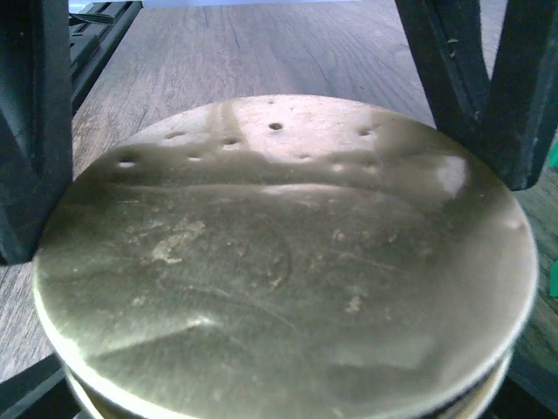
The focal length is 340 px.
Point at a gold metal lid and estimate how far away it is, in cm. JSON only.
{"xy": [274, 257], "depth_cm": 4.9}
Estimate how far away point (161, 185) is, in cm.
6.2
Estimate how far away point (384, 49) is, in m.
0.330
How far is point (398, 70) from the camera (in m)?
0.288
